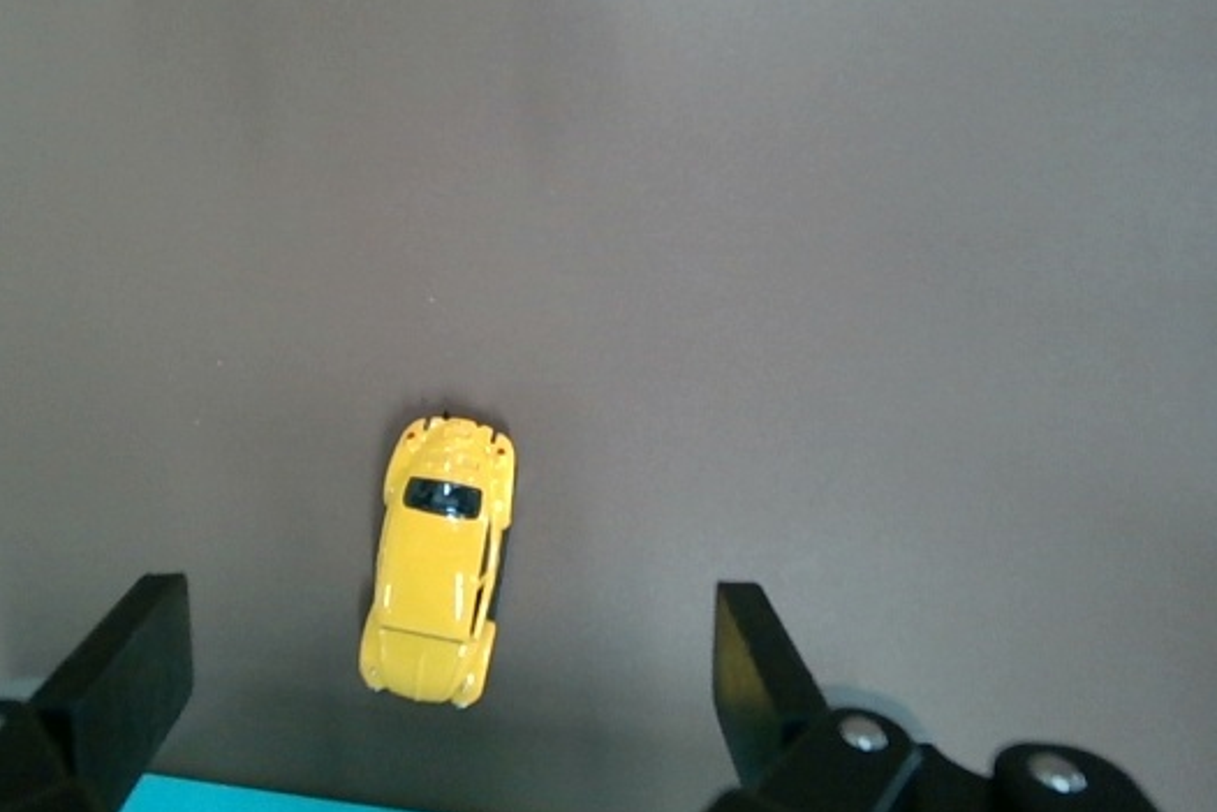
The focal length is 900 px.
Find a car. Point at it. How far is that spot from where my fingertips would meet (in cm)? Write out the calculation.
Where the fingertips would meet: at (460, 600), depth ≈ 16.4 cm
Car: at (443, 563), depth ≈ 30.4 cm
Ahead = object depth − fingertip depth = 30.4 − 16.4 = 14.0 cm
Right of the fingertips ≈ -1.5 cm
Down from the fingertips ≈ 3.8 cm
Distance = √(ahead² + right² + down²) = √(14.0² + (-1.5)² + 3.8²) = 14.6 cm
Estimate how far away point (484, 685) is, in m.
0.345
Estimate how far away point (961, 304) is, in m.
0.314
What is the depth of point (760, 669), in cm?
11.9
